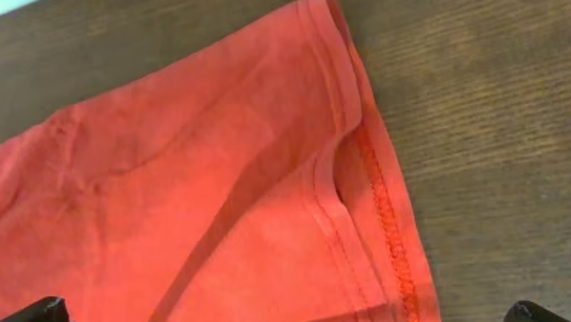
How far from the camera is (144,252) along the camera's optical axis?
235mm

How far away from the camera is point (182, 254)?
22.8 centimetres

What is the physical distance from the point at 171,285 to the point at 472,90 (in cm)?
16.6

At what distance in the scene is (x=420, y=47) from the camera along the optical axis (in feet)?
0.657

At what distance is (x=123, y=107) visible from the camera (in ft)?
0.813

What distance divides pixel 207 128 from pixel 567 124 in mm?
157

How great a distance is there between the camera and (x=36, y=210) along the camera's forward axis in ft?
0.859

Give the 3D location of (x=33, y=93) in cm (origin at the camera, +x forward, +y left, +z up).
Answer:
(27.3, 15.0, 4.0)

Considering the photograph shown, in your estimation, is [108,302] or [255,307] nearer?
[255,307]

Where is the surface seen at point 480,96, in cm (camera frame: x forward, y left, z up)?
(19.0, -8.1, 2.7)

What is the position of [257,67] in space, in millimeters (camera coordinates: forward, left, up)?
(219, 14, 44)

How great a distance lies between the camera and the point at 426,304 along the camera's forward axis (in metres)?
0.188

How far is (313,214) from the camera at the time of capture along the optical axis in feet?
0.669

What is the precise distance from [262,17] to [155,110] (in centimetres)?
7.4

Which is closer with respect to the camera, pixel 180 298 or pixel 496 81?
pixel 496 81

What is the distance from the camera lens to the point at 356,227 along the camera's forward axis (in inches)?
7.88

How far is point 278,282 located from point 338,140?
0.069m

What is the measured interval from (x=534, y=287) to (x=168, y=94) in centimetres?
18.7

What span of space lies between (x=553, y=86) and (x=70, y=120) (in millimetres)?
240

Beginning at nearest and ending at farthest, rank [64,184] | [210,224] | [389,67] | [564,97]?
[564,97], [389,67], [210,224], [64,184]

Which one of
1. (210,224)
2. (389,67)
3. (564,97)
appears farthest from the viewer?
(210,224)

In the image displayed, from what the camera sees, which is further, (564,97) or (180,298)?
(180,298)

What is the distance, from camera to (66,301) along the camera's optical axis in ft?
0.818
